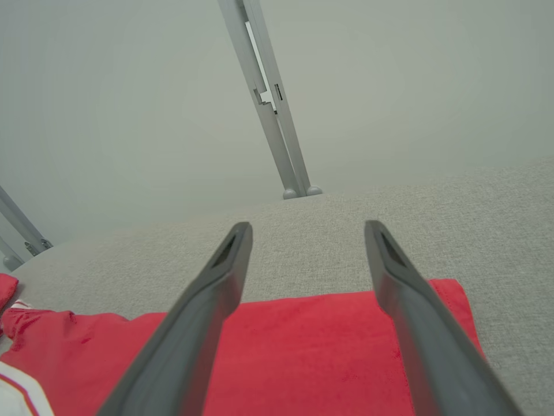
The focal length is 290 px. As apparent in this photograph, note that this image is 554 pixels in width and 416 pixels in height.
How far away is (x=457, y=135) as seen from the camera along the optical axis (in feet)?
1.982

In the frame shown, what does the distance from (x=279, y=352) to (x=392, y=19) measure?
60.5 centimetres

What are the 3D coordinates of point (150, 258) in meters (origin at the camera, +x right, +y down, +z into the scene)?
(-0.178, 0.072, 0.415)

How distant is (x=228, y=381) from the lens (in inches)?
8.05

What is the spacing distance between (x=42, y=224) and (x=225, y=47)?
0.980 m

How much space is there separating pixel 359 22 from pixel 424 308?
623 millimetres

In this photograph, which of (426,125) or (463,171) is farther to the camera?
(426,125)

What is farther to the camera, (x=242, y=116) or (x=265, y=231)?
(x=242, y=116)

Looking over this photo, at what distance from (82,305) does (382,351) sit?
1.187ft

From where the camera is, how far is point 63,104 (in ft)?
2.626

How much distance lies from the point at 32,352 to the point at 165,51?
63.2 cm

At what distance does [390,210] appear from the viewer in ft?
1.108

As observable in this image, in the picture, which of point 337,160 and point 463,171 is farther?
point 337,160

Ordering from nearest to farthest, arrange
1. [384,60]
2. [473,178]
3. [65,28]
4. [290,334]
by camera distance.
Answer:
1. [290,334]
2. [473,178]
3. [384,60]
4. [65,28]

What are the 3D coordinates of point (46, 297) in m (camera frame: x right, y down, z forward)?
(-0.328, 0.127, 0.419)

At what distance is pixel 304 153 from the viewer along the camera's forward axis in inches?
28.30

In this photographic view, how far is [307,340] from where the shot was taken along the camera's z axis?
209 mm

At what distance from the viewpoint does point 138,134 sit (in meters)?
0.801

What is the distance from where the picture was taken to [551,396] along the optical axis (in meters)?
0.141

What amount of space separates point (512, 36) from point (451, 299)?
588mm

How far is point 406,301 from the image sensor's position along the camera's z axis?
2.87 inches

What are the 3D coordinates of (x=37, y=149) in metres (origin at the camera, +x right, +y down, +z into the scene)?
(-0.735, -0.179, 0.906)

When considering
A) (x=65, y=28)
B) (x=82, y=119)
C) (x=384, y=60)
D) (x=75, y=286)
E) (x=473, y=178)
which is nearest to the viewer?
(x=473, y=178)
